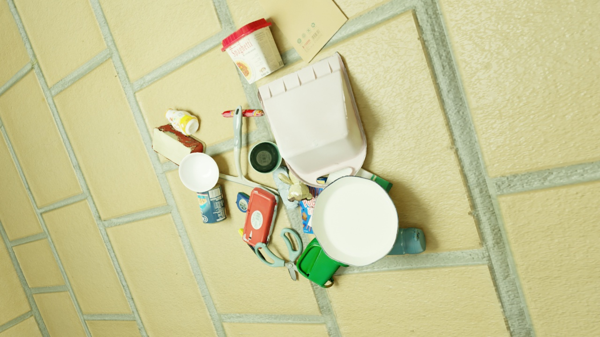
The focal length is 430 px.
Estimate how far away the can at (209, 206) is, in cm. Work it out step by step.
Edge pixels: (209, 190), (216, 222)
Real size parallel to the image plane ≈ 10.2 cm
Apparent size = sqrt((216 - 209)^2 + (222 - 190)^2) = 33 px
Depth = focal length * real size / apparent size = 430 * 10.2 / 33 = 132.9 cm
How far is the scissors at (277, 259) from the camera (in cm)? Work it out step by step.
Edge pixels: (292, 229), (292, 280)
Real size parallel to the image plane ≈ 14.7 cm
Apparent size = 280 - 229 = 51 px
Depth = focal length * real size / apparent size = 430 * 14.7 / 51 = 123.9 cm
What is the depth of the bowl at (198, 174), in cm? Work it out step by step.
Edge pixels: (178, 172), (219, 172)
Real size parallel to the image plane ≈ 12.1 cm
Apparent size = 219 - 178 = 41 px
Depth = focal length * real size / apparent size = 430 * 12.1 / 41 = 126.9 cm
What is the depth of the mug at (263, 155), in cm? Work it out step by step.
Edge pixels: (248, 158), (282, 158)
Real size parallel to the image plane ≈ 8.8 cm
Apparent size = 282 - 248 = 34 px
Depth = focal length * real size / apparent size = 430 * 8.8 / 34 = 111.3 cm
